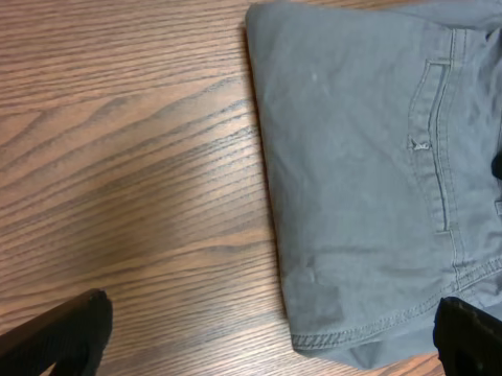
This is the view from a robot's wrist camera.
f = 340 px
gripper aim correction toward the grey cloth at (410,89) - right 11cm / up 2cm
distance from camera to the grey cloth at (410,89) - 28cm
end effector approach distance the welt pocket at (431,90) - 22cm
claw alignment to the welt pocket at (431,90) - right 13cm / up 2cm
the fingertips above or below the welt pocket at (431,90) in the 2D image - below
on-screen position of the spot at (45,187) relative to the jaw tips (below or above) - above
